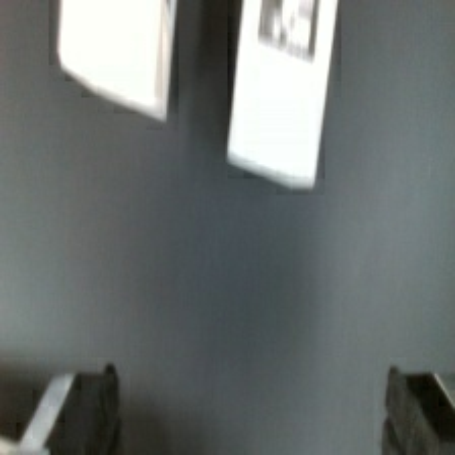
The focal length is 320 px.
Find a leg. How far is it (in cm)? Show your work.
Location: (281, 92)
Endpoints: (234, 84), (325, 95)
Size in pixels = √((325 − 234)² + (95 − 84)²) = 92 px
Physical size ≈ 3.0 cm
Distance = focal length × physical size / size in pixels = 320 × 3.0 / 92 = 10.4 cm
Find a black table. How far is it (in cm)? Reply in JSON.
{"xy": [224, 265], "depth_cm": 14.1}
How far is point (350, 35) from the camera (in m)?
0.137
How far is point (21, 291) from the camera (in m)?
0.136
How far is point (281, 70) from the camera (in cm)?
10.5
